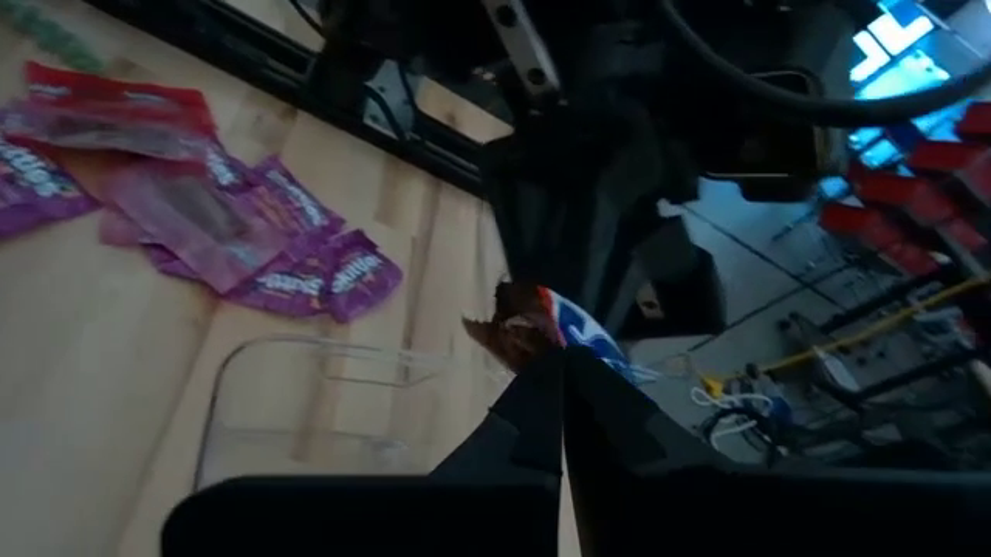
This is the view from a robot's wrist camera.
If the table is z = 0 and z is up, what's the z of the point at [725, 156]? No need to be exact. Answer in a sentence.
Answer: It's 29 centimeters up.
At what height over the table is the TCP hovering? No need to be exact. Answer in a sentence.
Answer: The drop is 26 centimeters.
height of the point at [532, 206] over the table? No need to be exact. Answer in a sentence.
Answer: It's 25 centimeters up.
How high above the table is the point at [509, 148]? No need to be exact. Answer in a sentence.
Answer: Its height is 26 centimeters.
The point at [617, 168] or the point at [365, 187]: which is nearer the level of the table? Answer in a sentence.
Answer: The point at [365, 187] is lower.
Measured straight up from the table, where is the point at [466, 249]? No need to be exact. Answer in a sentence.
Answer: Its height is 0 centimeters.
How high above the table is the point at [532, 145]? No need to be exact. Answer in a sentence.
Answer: Its height is 26 centimeters.
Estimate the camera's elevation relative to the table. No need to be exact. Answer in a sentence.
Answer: It's 34 centimeters up.
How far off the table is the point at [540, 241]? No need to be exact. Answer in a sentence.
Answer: It's 25 centimeters up.
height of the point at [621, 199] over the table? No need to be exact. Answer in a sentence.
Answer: Its height is 27 centimeters.
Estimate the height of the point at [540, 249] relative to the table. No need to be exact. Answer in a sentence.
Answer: It's 25 centimeters up.
